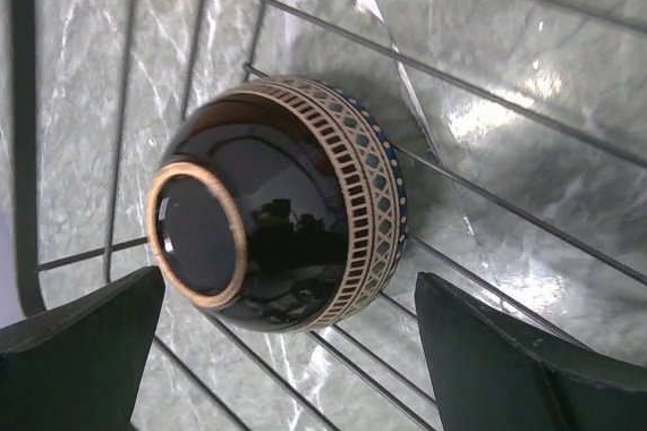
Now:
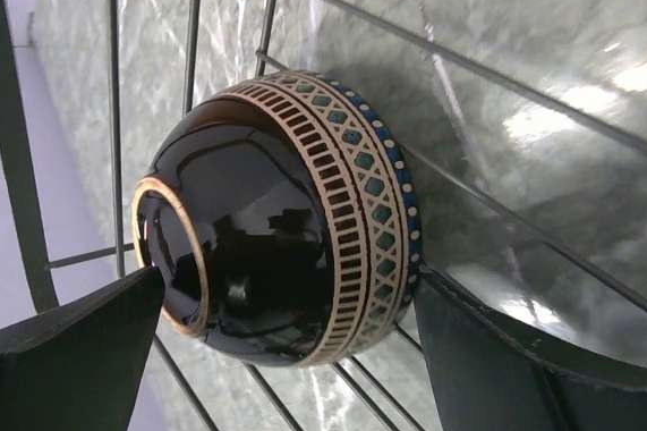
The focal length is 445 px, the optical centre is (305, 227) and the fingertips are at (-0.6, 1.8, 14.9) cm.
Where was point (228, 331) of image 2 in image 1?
[246, 298]
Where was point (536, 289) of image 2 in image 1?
[488, 249]
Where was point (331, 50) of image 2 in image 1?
[305, 64]
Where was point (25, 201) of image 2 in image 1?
[28, 198]
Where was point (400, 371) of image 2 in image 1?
[373, 339]
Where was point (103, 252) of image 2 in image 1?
[89, 251]
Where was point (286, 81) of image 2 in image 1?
[301, 86]
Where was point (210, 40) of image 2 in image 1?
[176, 54]
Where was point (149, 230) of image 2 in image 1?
[167, 216]
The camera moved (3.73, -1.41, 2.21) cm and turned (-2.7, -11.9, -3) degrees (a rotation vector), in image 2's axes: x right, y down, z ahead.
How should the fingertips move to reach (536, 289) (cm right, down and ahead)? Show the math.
Match in image 1: (488, 249)
Lens distortion: small
With the camera's turn undone = (488, 249) rotated by (2.7, 11.9, 3) degrees = (606, 243)
Parallax in x = 606 − 536 = 70 px
Pixels from centre = 606 − 305 = 301 px
Depth = (focal length × move right − pixels from centre × move ahead) / parallax = (445 × 3.73 − 301 × 2.21) / 70 = (1659.85 − 665.21) / 70 = 994.64 / 70 = 14.2 cm
Right of the camera = (x − centre x) × depth / focal length = (536 − 305) × 14.2 / 445 = 7.4 cm
Down from the camera = (y − centre y) × depth / focal length = (289 − 227) × 14.2 / 445 = 2.0 cm
From the fingertips = (right, down, depth) − fingertips = (7.4, 2.0, 14.2) − (-0.6, 1.8, 14.9) = (8.0, 0.2, -0.7) cm
Would closing now pinch that exact spot? no
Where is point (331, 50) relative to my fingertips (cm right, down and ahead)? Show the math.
Match in image 1: (305, 64)
Lens distortion: small
With the camera's turn undone = (305, 64) rotated by (2.7, 11.9, 3) degrees = (409, 38)
Parallax in x = 409 − 331 = 78 px
Pixels from centre = 409 − 305 = 104 px
Depth = (focal length × move right − pixels from centre × move ahead) / parallax = (445 × 3.73 − 104 × 2.21) / 78 = (1659.85 − 229.84) / 78 = 1430.01 / 78 = 18.3 cm
Right of the camera = (x − centre x) × depth / focal length = (331 − 305) × 18.3 / 445 = 1.1 cm
Down from the camera = (y − centre y) × depth / focal length = (50 − 227) × 18.3 / 445 = -7.3 cm
From the fingertips = (right, down, depth) − fingertips = (1.1, -7.3, 18.3) − (-0.6, 1.8, 14.9) = (1.7, -9.1, 3.4) cm
Would closing now pinch that exact spot? no
